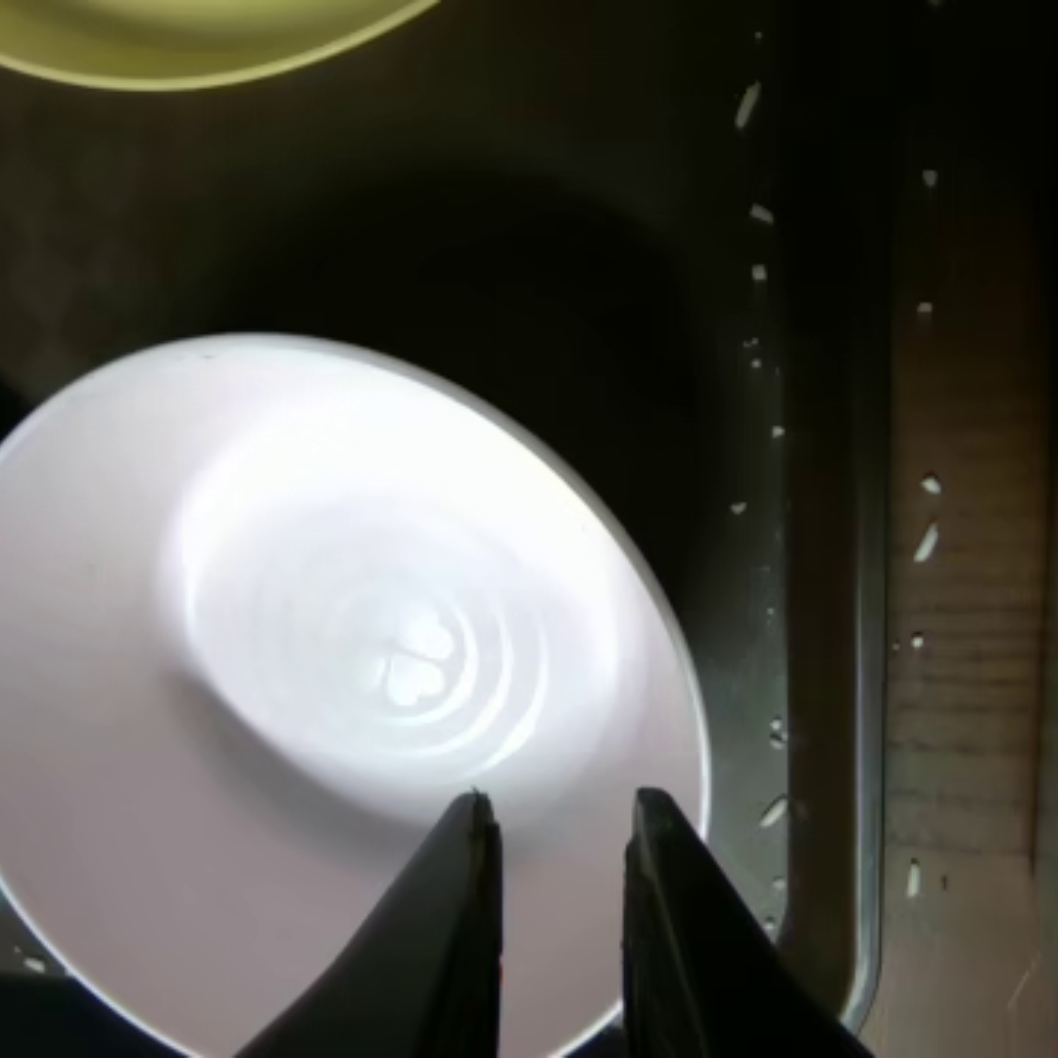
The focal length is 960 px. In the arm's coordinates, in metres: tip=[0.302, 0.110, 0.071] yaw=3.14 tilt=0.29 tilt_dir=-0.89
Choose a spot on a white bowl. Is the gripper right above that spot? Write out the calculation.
White bowl: at (301, 612)
Spot straight below the gripper: (627, 645)
Offset right in the image ≈ -0.063 m
Offset up in the image ≈ 0.000 m
Image right, in the arm's axes = (cos(yaw), sin(yaw)) = (cos(3.14), sin(3.14)) = (-1.000, 0.002)
Image up, in the arm's axes = (-sin(yaw), cos(yaw)) = (-0.002, -1.000)
Move = offset right · image right + offset up · image up = -0.063 · (-1.000, 0.002) + 0.000 · (-0.002, -1.000) = (0.063, 0.000) m
Target = tip + move = (0.302, 0.110) + (0.063, 0.000) = (0.365, 0.110) m
Length of the move = √(0.063² + 0.000²) = 0.063 m
Lined up (within 0.02 m)? 0.063 ≥ 0.02, so no
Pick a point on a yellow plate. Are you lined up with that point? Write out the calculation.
Yellow plate: at (142, 45)
Spot straight below the gripper: (627, 645)
Offset right in the image ≈ -0.082 m
Offset up in the image ≈ 0.099 m
Image right, in the arm's axes = (cos(yaw), sin(yaw)) = (cos(3.14), sin(3.14)) = (-1.000, 0.002)
Image up, in the arm's axes = (-sin(yaw), cos(yaw)) = (-0.002, -1.000)
Move = offset right · image right + offset up · image up = -0.082 · (-1.000, 0.002) + 0.099 · (-0.002, -1.000) = (0.082, -0.099) m
Target = tip + move = (0.302, 0.110) + (0.082, -0.099) = (0.384, 0.011) m
Length of the move = √(0.082² + (-0.099)²) = 0.129 m
Lined up (within 0.02 m)? 0.129 ≥ 0.02, so no
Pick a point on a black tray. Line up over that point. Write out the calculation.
Black tray: at (456, 201)
Spot straight below the gripper: (627, 645)
Offset right in the image ≈ -0.031 m
Offset up in the image ≈ 0.074 m
Image right, in the arm's axes = (cos(yaw), sin(yaw)) = (cos(3.14), sin(3.14)) = (-1.000, 0.002)
Image up, in the arm's axes = (-sin(yaw), cos(yaw)) = (-0.002, -1.000)
Move = offset right · image right + offset up · image up = -0.031 · (-1.000, 0.002) + 0.074 · (-0.002, -1.000) = (0.031, -0.074) m
Target = tip + move = (0.302, 0.110) + (0.031, -0.074) = (0.333, 0.036) m
Length of the move = √(0.031² + (-0.074)²) = 0.080 m
Already lined up (within 0.02 m)? 0.080 ≥ 0.02, so no
